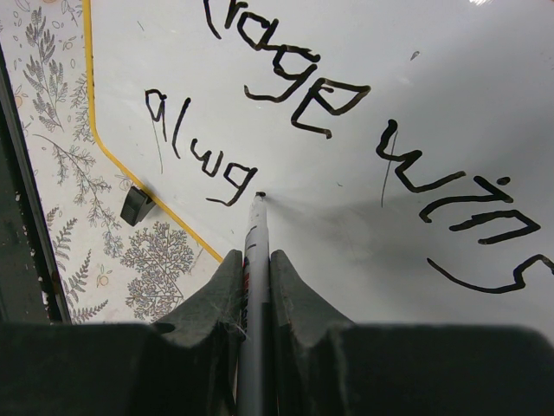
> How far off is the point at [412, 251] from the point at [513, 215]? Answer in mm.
The vector from the point at [513, 215] to the point at [412, 251] has a length of 42 mm.
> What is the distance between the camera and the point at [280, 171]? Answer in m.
The camera is separated from the point at [280, 171] by 0.176 m.
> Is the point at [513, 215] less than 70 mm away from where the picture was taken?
Nope.
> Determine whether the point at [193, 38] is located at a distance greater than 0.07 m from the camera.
Yep.
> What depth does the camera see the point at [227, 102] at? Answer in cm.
In camera coordinates, the point at [227, 102] has a depth of 17.2 cm.
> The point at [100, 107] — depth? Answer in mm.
The point at [100, 107] appears at a camera distance of 239 mm.
